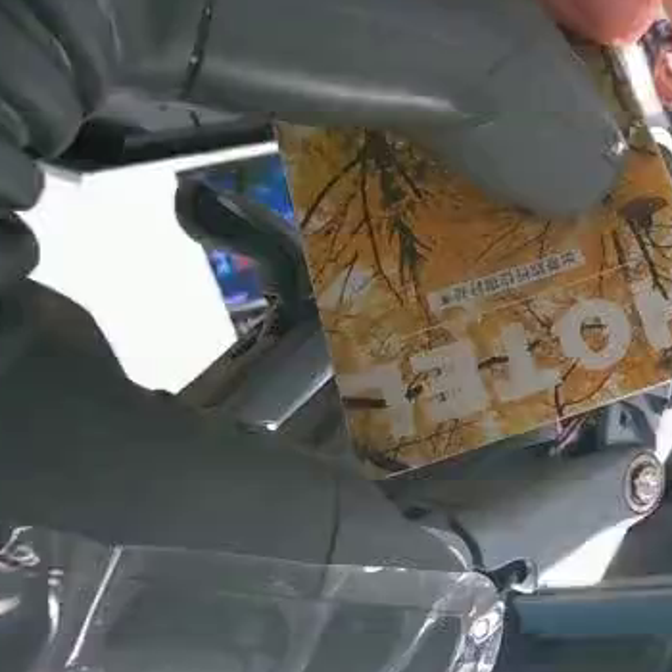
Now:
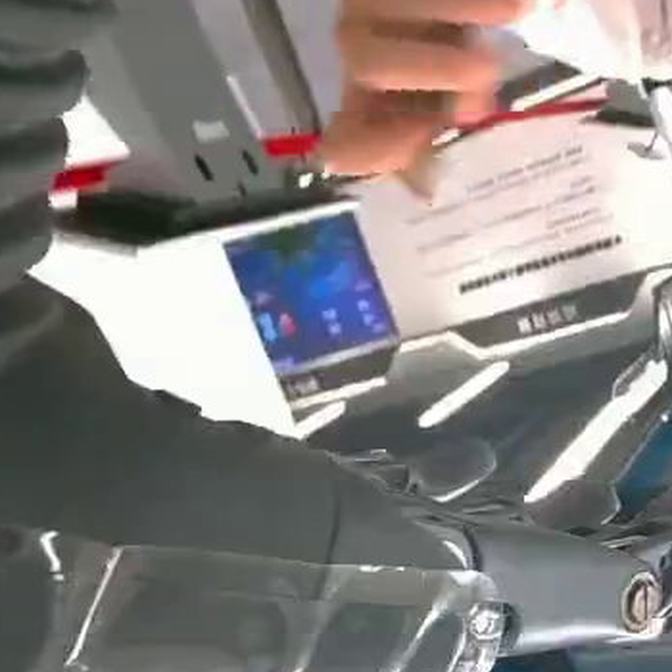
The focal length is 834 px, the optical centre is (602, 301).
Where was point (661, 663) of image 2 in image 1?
[601, 607]
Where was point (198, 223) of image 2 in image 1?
[149, 152]
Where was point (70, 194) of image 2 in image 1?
hidden
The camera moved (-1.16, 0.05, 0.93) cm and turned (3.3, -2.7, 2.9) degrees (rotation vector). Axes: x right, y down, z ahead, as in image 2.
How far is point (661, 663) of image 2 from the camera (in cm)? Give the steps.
Match in image 1: (601, 607)
Lens distortion: small
Without the rotation = (601, 607) rotated by (-3.3, 2.7, -2.9) degrees = (658, 662)
Shift in x = 658 - 661 = -3 px, too small to triangulate
Depth: about 249.3 cm
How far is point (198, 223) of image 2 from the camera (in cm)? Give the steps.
Match in image 1: (149, 152)
Lens distortion: small
Without the rotation = (149, 152) rotated by (-3.3, 2.7, -2.9) degrees = (196, 225)
Shift in x = 196 - 198 = -2 px, too small to triangulate
Depth: about 127.1 cm
